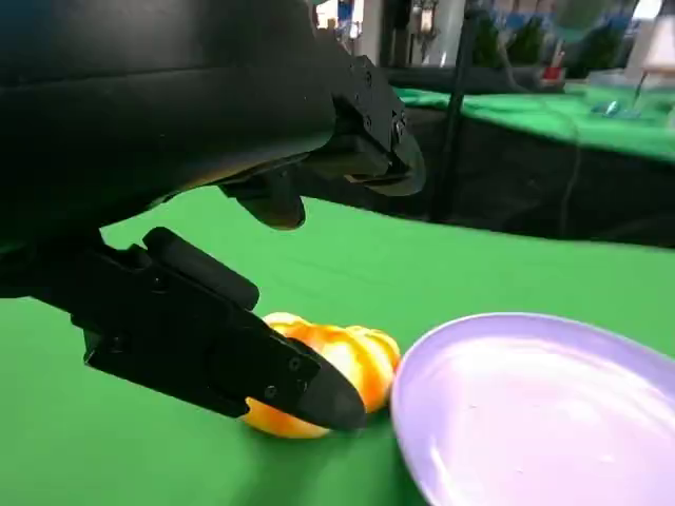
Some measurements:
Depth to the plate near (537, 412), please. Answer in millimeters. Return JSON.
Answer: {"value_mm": 247}
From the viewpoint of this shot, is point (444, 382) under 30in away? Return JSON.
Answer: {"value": true}
